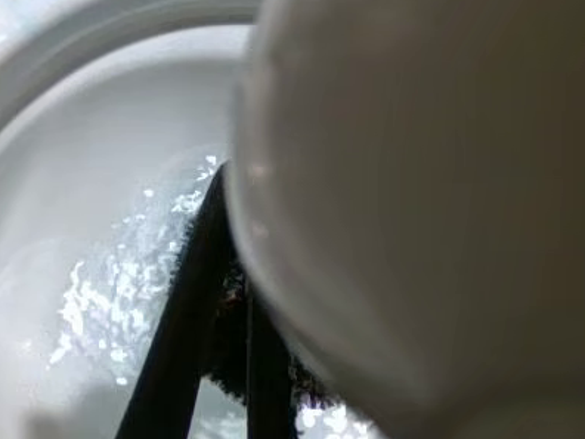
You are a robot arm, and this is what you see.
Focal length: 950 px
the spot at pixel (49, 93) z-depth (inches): 15.4
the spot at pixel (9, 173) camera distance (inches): 15.9
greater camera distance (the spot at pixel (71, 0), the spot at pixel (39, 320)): spot at pixel (39, 320)
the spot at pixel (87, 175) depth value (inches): 17.2
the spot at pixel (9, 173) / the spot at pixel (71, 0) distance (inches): 3.7
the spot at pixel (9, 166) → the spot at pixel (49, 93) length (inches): 1.4
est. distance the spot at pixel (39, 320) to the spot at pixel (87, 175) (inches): 2.8
